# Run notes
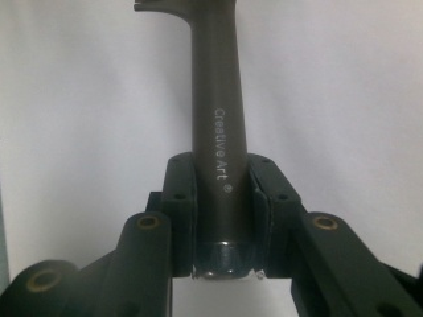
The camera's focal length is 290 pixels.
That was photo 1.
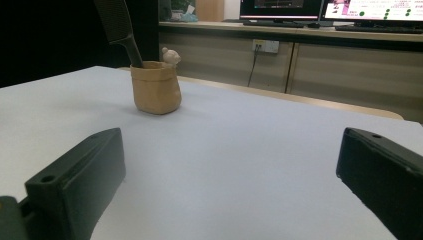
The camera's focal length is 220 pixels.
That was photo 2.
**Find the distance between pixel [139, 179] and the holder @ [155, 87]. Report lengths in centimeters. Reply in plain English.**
The 3D distance between pixel [139, 179] and the holder @ [155, 87] comes to 16.8 cm.

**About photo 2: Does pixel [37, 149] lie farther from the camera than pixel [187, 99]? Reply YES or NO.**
NO

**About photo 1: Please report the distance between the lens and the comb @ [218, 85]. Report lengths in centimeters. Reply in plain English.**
The z-distance from the camera to the comb @ [218, 85] is 9.1 cm.

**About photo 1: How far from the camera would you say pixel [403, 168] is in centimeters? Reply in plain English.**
Pixel [403, 168] appears at a camera distance of 15.4 cm.

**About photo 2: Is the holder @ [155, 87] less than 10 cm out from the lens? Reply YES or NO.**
NO

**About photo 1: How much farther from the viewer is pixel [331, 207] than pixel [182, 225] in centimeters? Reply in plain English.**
With pixel [182, 225] set to zero depth, pixel [331, 207] sits at 8.3 cm.

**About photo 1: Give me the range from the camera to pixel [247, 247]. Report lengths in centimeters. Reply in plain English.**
Along the camera's viewing axis, pixel [247, 247] is 7.5 cm out.

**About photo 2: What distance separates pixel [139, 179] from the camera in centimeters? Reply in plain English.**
The picture puts pixel [139, 179] at a depth of 23.0 cm.

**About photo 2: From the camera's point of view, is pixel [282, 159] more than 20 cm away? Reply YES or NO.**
YES

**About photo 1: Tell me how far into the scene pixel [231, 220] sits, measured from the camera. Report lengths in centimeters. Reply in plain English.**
The distance from the camera to pixel [231, 220] is 7.5 cm.

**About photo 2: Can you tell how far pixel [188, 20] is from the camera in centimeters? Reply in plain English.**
The camera depth at pixel [188, 20] is 191.3 cm.

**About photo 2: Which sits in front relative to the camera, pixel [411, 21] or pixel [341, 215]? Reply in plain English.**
Of pixel [411, 21] and pixel [341, 215], the shallower in depth is pixel [341, 215].

